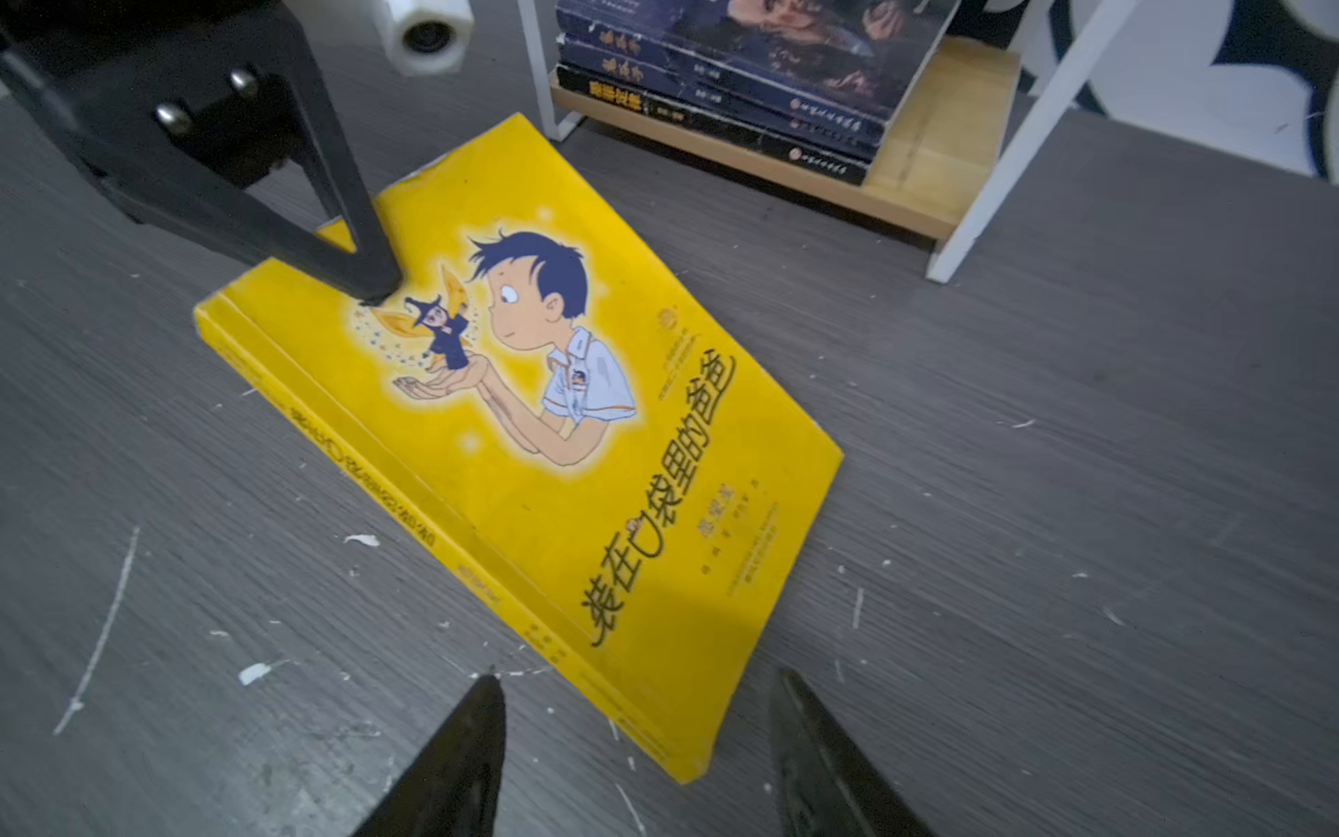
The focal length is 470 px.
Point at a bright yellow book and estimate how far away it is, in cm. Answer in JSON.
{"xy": [541, 405], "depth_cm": 17.5}
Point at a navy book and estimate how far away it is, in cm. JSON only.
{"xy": [820, 59], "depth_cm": 25.7}
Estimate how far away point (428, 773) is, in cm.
6.6
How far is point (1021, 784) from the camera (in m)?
0.176
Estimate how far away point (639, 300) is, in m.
0.208
